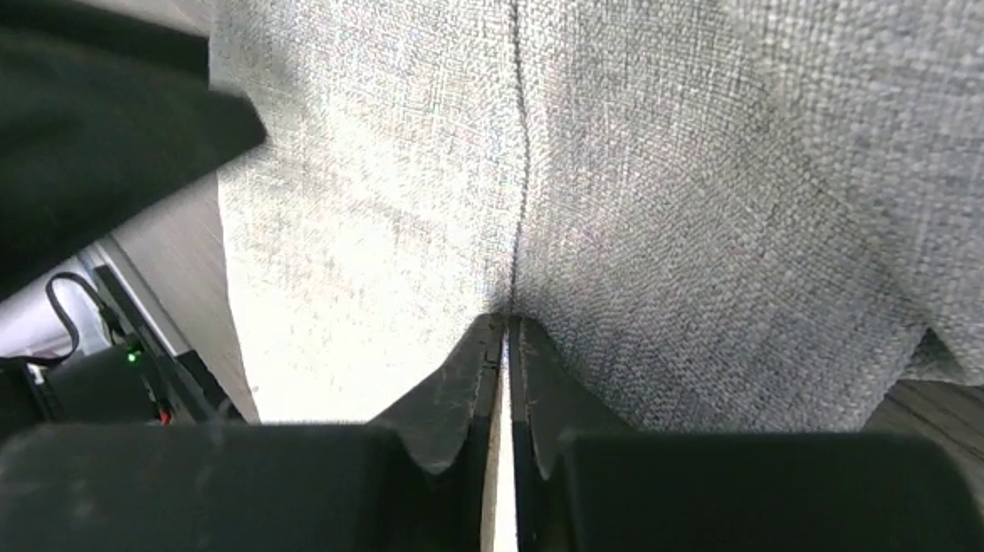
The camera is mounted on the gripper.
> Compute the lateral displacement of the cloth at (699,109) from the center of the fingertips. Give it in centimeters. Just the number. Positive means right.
3.2
